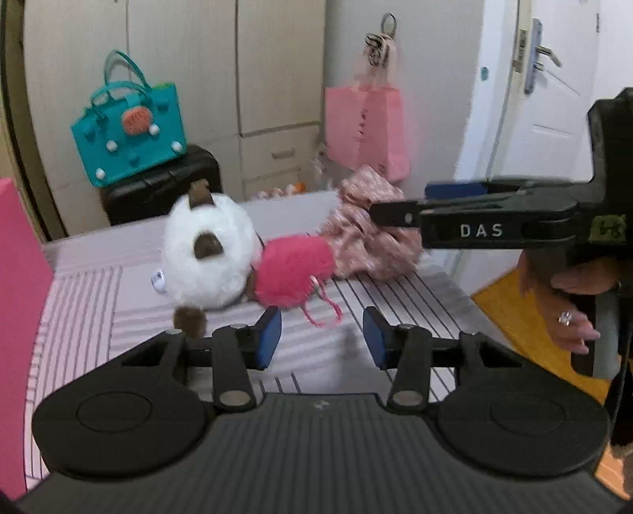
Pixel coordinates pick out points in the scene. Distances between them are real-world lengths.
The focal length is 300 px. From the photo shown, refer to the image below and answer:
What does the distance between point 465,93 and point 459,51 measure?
0.107 meters

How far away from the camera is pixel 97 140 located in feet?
1.806

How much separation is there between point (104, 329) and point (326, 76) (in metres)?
1.118

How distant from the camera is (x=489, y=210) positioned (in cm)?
12.6

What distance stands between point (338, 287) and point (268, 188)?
1003 mm

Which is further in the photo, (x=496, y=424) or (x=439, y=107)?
(x=439, y=107)

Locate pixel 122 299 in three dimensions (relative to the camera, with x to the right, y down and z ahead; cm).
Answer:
(-16.1, 4.6, 20.0)

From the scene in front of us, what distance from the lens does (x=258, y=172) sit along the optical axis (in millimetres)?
1109

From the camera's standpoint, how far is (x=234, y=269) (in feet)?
0.597

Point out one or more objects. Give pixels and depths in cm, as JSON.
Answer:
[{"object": "striped table", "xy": [79, 301], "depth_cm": 19.0}, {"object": "white plush toy", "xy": [210, 253], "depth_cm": 17.1}, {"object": "pink pom-pom", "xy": [293, 273], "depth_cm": 19.8}]

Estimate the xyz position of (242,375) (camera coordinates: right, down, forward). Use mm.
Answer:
(-21, 36, 73)

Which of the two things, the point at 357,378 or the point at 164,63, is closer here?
the point at 357,378

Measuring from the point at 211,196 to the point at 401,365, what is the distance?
0.522ft

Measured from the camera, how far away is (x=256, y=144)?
3.392 ft

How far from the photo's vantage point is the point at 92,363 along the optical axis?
0.150m

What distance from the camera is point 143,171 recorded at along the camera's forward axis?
68.1 cm

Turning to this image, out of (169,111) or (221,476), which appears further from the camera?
(169,111)

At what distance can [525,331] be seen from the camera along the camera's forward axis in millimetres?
962
